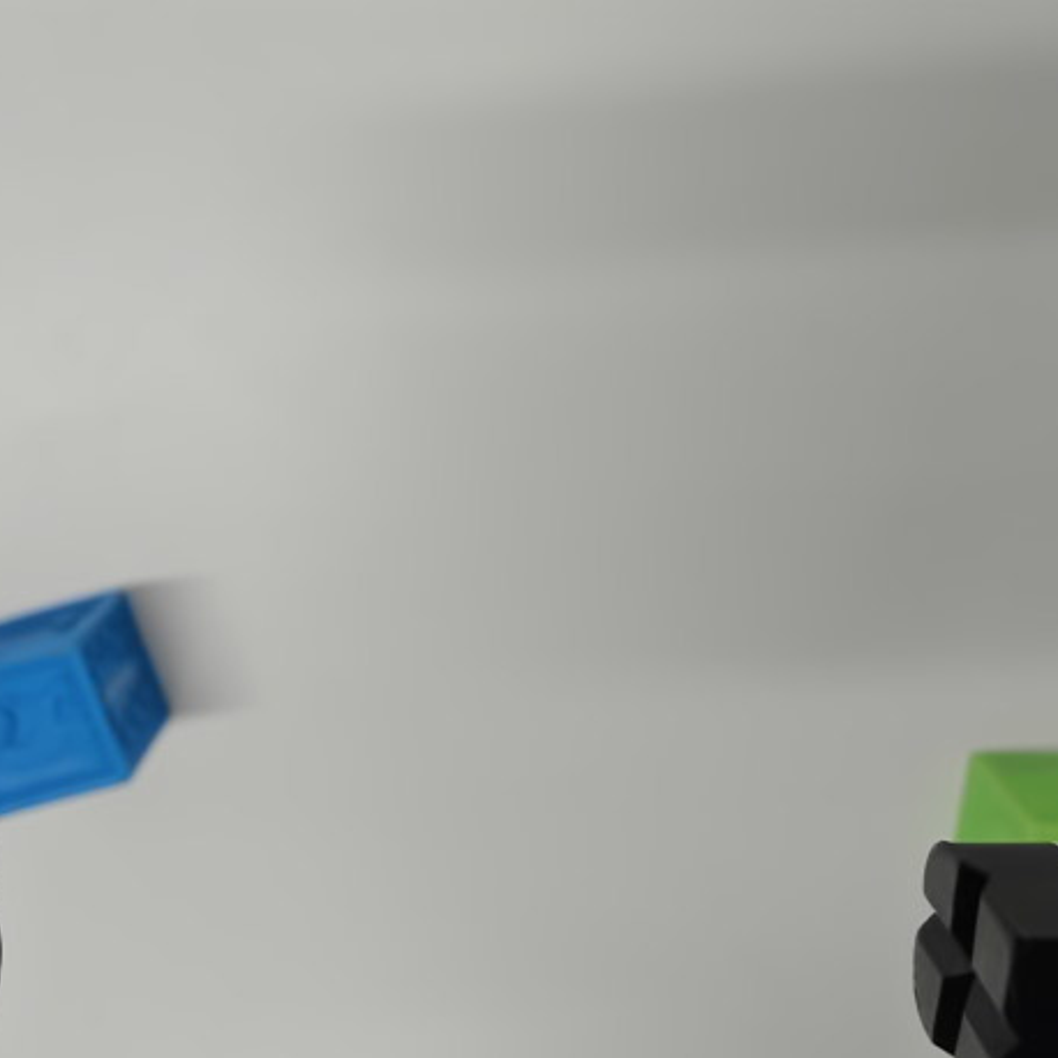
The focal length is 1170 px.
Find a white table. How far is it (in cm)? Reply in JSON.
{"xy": [604, 463], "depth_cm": 40.8}
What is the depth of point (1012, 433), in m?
0.403
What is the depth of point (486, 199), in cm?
38.4
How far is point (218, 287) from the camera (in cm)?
39.3
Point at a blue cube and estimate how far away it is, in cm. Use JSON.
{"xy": [49, 705], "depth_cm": 38.7}
